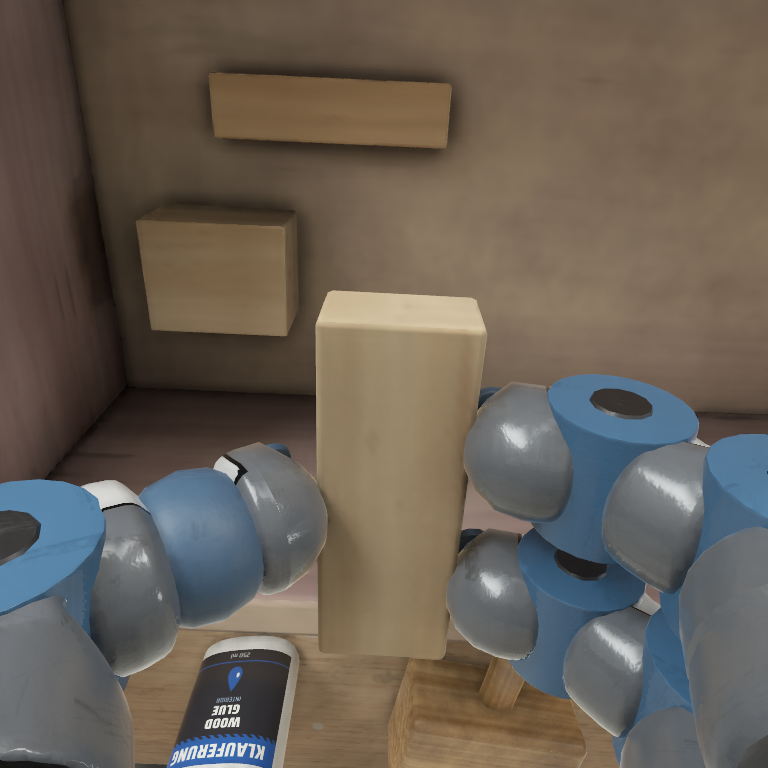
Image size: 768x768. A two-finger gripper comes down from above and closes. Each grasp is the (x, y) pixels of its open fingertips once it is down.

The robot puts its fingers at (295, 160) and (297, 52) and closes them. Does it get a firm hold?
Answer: Yes

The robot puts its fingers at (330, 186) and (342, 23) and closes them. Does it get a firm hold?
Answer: Yes

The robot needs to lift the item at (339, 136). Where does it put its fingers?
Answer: [[332, 175], [333, 40]]

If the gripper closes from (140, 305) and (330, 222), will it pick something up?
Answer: No

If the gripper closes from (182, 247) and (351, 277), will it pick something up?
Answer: No

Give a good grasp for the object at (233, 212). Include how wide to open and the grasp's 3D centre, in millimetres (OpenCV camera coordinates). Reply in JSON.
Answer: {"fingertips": [[221, 169], [261, 346]], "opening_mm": 69, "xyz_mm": [-54, -46, 227]}

